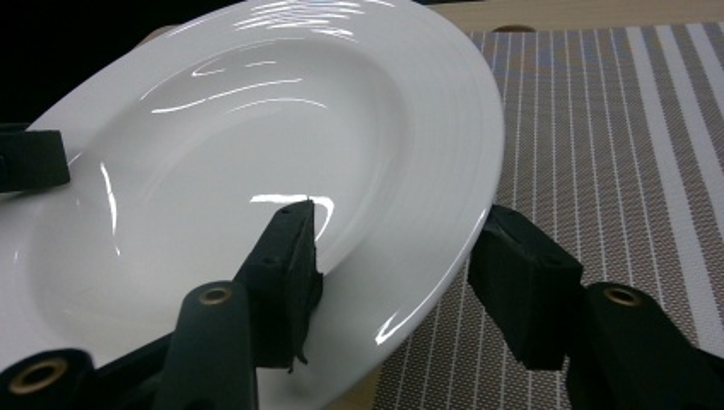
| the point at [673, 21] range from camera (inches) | 13 |
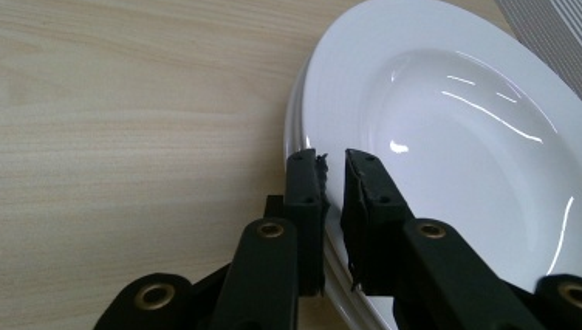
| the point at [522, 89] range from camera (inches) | 8 |
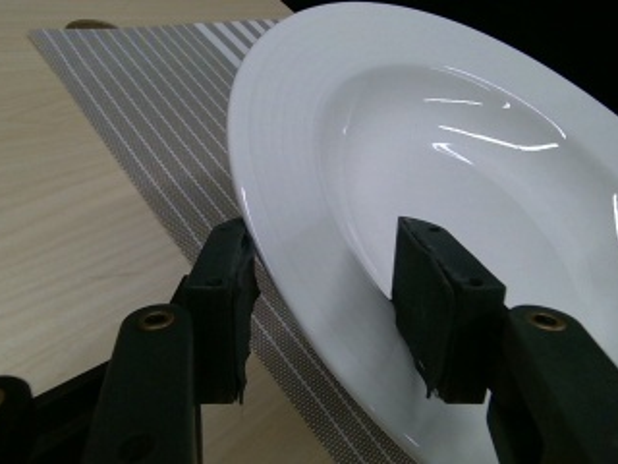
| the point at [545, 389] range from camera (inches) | 2 |
